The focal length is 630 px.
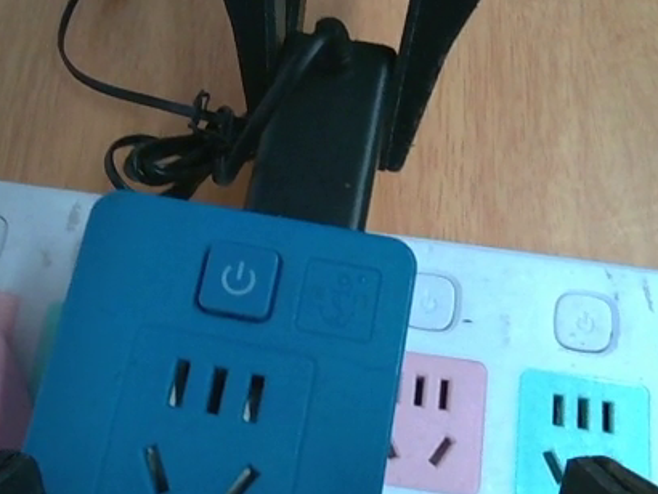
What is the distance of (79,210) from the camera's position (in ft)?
0.56

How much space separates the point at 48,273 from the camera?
0.17 meters

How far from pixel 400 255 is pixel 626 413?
92mm

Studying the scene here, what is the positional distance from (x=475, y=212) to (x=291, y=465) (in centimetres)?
13.1

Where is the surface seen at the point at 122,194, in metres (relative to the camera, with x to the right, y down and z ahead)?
(-0.037, -0.009, 0.111)

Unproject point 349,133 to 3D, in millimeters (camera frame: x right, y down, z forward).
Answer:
(4, -23, 131)

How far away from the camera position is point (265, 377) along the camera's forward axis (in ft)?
0.34

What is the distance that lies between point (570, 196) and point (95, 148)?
0.16 metres

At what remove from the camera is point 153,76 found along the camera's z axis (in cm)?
22.1

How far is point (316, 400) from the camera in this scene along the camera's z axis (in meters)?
0.10

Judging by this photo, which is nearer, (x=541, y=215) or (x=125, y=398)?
(x=125, y=398)

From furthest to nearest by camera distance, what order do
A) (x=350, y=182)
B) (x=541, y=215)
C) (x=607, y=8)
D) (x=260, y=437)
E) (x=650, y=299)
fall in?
(x=607, y=8), (x=541, y=215), (x=650, y=299), (x=350, y=182), (x=260, y=437)

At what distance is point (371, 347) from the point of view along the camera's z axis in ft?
0.34

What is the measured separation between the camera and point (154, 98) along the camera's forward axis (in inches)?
8.46

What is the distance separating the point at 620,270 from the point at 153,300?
0.420 ft

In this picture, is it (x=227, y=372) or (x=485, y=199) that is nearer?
(x=227, y=372)

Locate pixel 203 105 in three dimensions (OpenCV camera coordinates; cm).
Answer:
(-4.3, -4.8, 21.5)

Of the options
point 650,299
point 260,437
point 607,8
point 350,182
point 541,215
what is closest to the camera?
point 260,437

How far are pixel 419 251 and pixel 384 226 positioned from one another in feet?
0.11

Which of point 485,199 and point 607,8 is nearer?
point 485,199

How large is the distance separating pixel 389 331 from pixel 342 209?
31 millimetres

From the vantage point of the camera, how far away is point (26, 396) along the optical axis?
14.5cm

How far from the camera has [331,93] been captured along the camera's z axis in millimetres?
135
